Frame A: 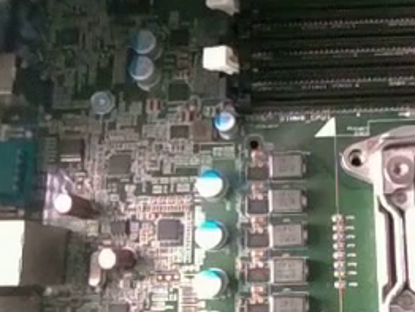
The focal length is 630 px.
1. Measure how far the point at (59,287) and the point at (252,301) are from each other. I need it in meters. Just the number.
0.059
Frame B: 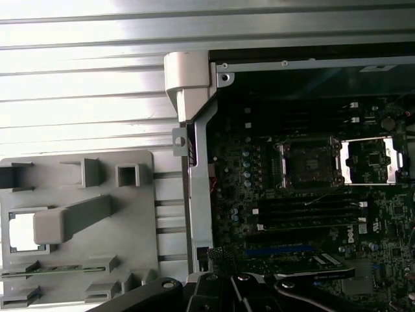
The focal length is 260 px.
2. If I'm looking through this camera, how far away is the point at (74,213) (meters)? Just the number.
0.255
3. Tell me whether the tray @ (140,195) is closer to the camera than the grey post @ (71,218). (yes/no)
no
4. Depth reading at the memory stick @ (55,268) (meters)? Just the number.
0.354
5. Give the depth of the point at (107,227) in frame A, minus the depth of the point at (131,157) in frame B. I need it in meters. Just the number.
-0.166
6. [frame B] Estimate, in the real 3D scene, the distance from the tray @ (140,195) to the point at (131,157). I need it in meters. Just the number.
0.055
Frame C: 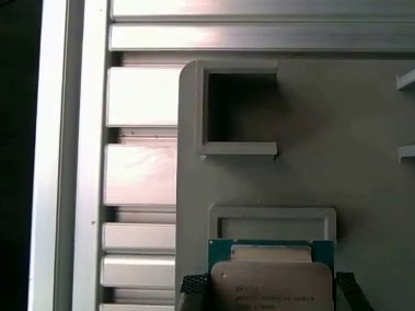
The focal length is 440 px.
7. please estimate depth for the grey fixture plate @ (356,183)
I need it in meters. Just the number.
0.206
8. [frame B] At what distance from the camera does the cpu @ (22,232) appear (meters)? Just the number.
0.347
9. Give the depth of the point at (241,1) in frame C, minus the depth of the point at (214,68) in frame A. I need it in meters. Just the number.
0.029
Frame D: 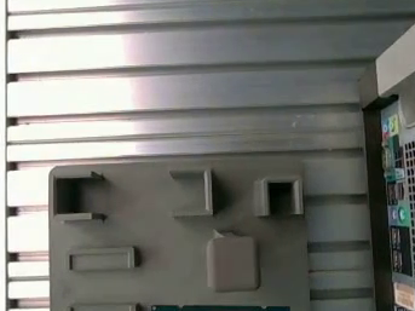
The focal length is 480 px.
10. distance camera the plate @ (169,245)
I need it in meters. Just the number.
0.401
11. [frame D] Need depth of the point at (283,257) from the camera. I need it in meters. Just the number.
0.401
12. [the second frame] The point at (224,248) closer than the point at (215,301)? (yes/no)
no
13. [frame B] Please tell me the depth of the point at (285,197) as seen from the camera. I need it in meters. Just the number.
0.356
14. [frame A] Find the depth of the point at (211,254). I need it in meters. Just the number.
0.196
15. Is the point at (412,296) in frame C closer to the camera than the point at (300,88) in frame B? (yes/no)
yes
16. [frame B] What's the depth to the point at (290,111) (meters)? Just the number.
0.360
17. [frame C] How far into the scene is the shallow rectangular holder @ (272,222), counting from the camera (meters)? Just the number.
0.199
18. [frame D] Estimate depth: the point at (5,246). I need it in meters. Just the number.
0.408
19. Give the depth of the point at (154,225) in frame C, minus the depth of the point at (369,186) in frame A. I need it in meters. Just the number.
0.035
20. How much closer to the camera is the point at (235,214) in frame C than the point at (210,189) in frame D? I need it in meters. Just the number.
0.168
